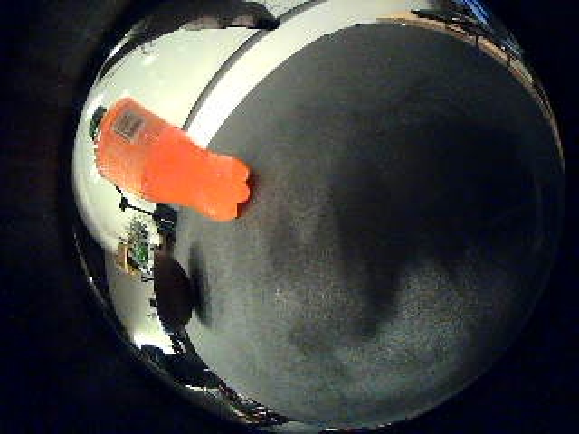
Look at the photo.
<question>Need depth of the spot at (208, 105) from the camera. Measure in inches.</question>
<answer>16.6 inches or so.</answer>
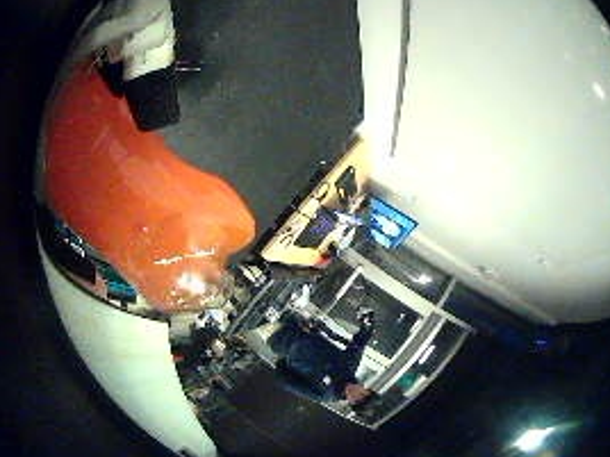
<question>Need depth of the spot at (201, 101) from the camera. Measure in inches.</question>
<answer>9.1 inches or so.</answer>
